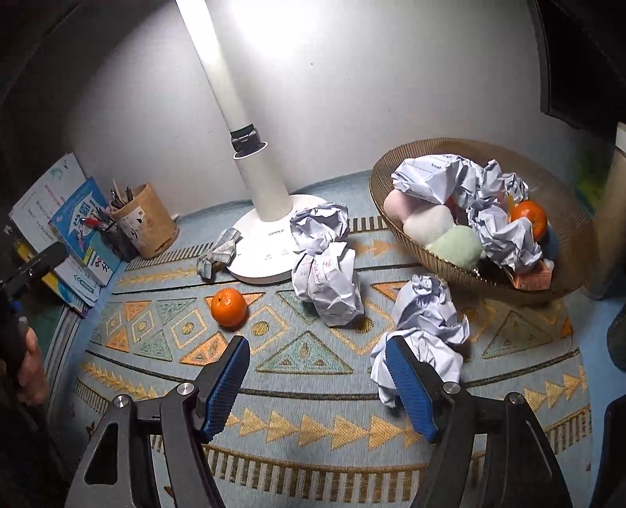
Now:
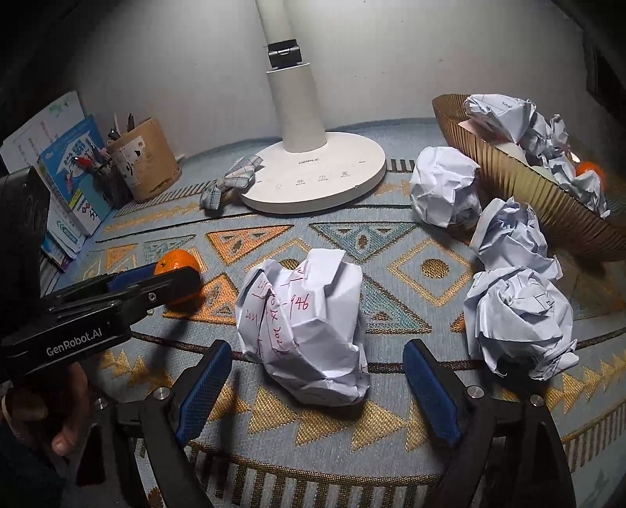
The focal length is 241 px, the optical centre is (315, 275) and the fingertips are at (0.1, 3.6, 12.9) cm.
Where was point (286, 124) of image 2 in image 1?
[255, 199]
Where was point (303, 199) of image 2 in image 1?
[269, 274]
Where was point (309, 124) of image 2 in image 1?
[274, 197]
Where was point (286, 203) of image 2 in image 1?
[258, 277]
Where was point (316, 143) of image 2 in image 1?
[282, 212]
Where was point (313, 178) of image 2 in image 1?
[278, 252]
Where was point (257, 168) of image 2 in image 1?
[237, 240]
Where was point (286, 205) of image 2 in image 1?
[258, 278]
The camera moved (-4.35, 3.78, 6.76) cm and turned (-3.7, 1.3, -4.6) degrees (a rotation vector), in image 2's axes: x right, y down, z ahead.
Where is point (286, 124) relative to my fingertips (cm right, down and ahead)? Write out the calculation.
Match in image 1: (255, 199)
Lens distortion: too large to triangulate
Estimated depth ≈ 21.8 cm
Right of the camera ≈ -3.1 cm
Down from the camera ≈ -16.1 cm
From the fingertips = (right, down, depth) - fingertips = (-3.1, -16.1, 21.8) - (0.1, 3.6, 12.9) = (-3.2, -19.7, 8.9) cm
Between the fingers? no
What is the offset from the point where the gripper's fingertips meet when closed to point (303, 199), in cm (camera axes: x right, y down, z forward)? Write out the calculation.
Match in image 1: (269, 274)
Lens distortion: small
Corrected for the turn = (269, 274) rotated by (3.7, -1.3, 4.6) degrees = (264, 254)
Shift in y = 254 - 199 = 55 px
Pixels from centre = 254 - 275 = -21 px
Depth = (focal length * move down - pixels from centre * move ahead) / shift = (241 * 3.78 - (-21) * 6.76) / 55 = (910.98 - (-141.96)) / 55 = 1052.94 / 55 = 19.1 cm
Right of the camera ≈ -1.0 cm
Down from the camera ≈ -6.3 cm
From the fingertips = (right, down, depth) - fingertips = (-1.0, -6.3, 19.1) - (0.1, 3.6, 12.9) = (-1.1, -9.9, 6.2) cm
Between the fingers? no
